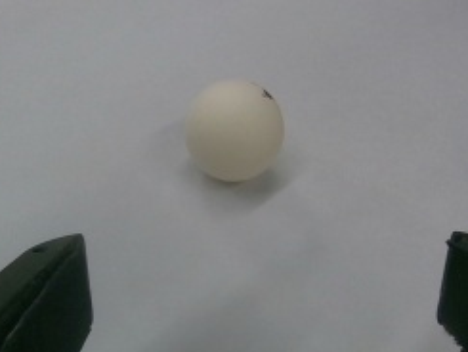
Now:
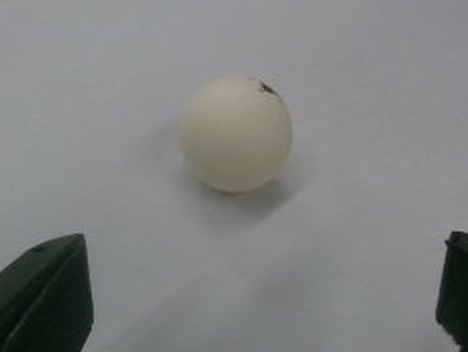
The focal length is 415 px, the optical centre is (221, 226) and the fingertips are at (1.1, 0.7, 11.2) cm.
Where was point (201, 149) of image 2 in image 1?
[203, 145]
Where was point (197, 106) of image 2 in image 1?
[201, 108]
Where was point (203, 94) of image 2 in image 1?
[206, 97]
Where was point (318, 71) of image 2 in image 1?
[310, 72]
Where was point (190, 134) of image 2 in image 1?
[195, 134]
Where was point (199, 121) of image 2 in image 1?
[201, 120]
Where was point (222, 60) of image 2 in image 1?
[221, 66]
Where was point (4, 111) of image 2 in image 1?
[14, 117]
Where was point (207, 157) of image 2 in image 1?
[209, 152]
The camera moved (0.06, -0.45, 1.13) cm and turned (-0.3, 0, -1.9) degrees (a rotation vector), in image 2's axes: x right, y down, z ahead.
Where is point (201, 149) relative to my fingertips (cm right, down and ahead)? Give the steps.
Match in image 1: (203, 145)
Lens distortion: small
With the camera's turn undone = (203, 145) rotated by (0.3, 0, 1.9) degrees = (206, 142)
Disparity in y = 142 - 149 = -7 px, too small to triangulate
Estimated depth ~ 13.9 cm
Right of the camera = (x - centre x) * depth / focal length = (201 - 221) * 13.9 / 415 = -0.7 cm
Down from the camera = (y - centre y) * depth / focal length = (149 - 226) * 13.9 / 415 = -2.6 cm
Offset = (right, down, depth) - fingertips = (-0.7, -2.6, 13.9) - (1.1, 0.7, 11.2) = (-1.8, -3.3, 2.7) cm
Between the fingers? no
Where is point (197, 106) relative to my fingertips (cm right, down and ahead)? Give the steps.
Match in image 1: (201, 108)
Lens distortion: small
With the camera's turn undone = (201, 108) rotated by (0.3, 0, 1.9) degrees = (205, 105)
Disparity in x = 205 - 197 = 8 px, too small to triangulate
Estimated depth ~ 13.6 cm
Right of the camera = (x - centre x) * depth / focal length = (197 - 221) * 13.6 / 415 = -0.8 cm
Down from the camera = (y - centre y) * depth / focal length = (106 - 226) * 13.6 / 415 = -3.9 cm
Offset = (right, down, depth) - fingertips = (-0.8, -3.9, 13.6) - (1.1, 0.7, 11.2) = (-1.9, -4.6, 2.4) cm
Between the fingers? no
